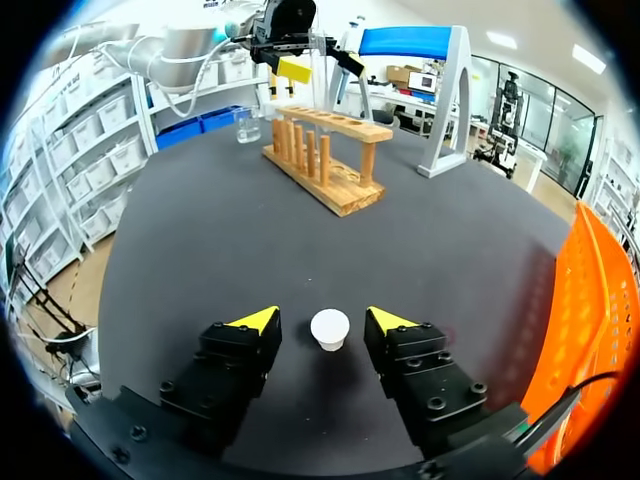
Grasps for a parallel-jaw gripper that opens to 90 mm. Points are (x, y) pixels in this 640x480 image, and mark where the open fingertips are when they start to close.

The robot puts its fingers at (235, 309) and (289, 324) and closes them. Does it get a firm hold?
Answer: No

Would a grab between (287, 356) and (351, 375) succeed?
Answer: No

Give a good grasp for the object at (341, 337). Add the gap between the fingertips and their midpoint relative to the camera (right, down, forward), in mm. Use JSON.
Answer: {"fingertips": [[295, 336], [363, 336]], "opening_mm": 43, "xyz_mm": [3, 66, 123]}

